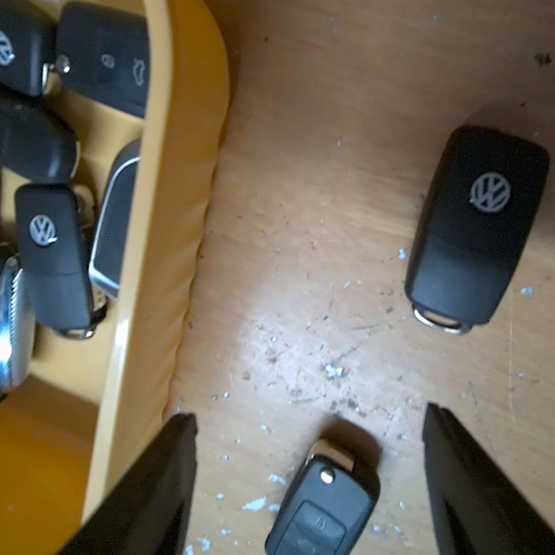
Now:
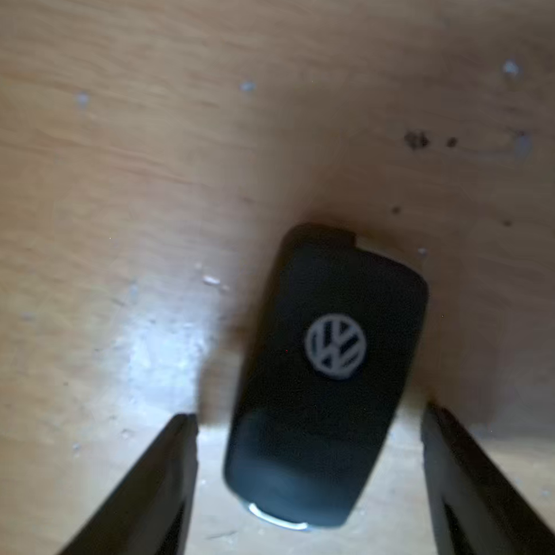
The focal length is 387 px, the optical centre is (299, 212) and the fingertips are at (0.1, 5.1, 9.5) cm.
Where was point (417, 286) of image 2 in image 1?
[543, 158]
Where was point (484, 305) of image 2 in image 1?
out of view
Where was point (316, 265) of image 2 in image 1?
[479, 139]
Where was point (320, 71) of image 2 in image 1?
[485, 10]
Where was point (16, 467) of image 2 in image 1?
[235, 261]
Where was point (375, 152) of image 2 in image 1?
[512, 65]
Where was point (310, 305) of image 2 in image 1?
[474, 167]
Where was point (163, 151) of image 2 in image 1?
[375, 55]
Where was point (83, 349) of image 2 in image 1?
[296, 181]
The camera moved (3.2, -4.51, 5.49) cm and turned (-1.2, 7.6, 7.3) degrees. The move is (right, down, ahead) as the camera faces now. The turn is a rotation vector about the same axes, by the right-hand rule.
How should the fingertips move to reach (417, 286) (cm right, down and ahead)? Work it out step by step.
Same point in image 1: (543, 158)
Lens distortion: small
Corrected for the turn = (543, 158) rotated by (1.2, -7.6, -7.3) degrees = (469, 128)
Shift in y = 128 - 286 = -158 px
Pixels from centre = 128 - 212 = -84 px
Depth = (focal length × move down - pixels from centre × move ahead) / shift = (387 × (-4.51) - (-84) × 5.49) / (-158) = (-1745.37 - (-461.16)) / (-158) = -1284.21 / (-158) = 8.1 cm
Right of the camera = (x - centre x) × depth / focal length = (417 - 299) × 8.1 / 387 = 2.5 cm
Down from the camera = (y - centre y) × depth / focal length = (286 - 212) × 8.1 / 387 = 1.5 cm
From the fingertips = (right, down, depth) - fingertips = (2.5, 1.5, 8.1) - (0.1, 5.1, 9.5) = (2.4, -3.6, -1.4) cm
Between the fingers? no
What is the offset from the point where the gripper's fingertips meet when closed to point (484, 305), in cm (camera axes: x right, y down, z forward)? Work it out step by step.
Same point in image 1: out of view, so can't triangulate
Estimated depth ≈ 8.9 cm
Right of the camera = (x - centre x) × depth / focal length = (484 - 299) × 8.9 / 387 = 4.3 cm
Down from the camera = (y - centre y) × depth / focal length = (305 - 212) × 8.9 / 387 = 2.1 cm
From the fingertips = (right, down, depth) - fingertips = (4.3, 2.1, 8.9) - (0.1, 5.1, 9.5) = (4.2, -3.0, -0.6) cm
Between the fingers? no
